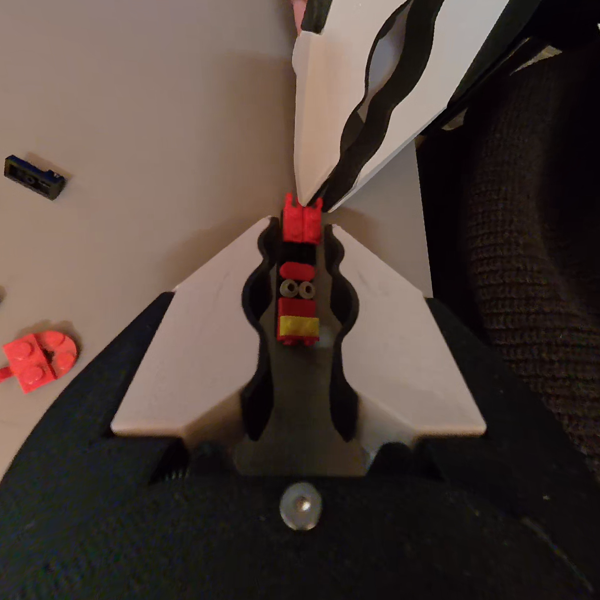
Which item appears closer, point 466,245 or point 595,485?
point 595,485

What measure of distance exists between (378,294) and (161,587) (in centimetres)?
7.1

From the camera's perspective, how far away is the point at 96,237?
0.427ft

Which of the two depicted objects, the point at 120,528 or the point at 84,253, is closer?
the point at 120,528

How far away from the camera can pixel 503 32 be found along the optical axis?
0.393ft

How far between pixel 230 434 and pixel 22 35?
0.550 feet

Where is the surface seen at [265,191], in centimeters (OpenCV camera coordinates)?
(-1.6, -5.2, 16.2)

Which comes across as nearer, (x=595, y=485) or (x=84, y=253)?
(x=595, y=485)

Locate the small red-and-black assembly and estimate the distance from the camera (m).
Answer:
(298, 290), 0.151 m

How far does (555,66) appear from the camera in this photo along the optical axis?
19.6 cm

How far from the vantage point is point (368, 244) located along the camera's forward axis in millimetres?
182

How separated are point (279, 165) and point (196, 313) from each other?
0.10 meters

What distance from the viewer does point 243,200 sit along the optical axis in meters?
0.16

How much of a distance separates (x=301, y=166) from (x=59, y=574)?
12.6 cm

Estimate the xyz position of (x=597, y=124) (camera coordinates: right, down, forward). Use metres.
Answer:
(0.152, -0.091, 0.170)

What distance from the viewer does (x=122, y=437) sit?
67 mm

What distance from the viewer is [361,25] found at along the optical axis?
0.340 ft

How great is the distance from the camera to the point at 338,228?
12.4cm
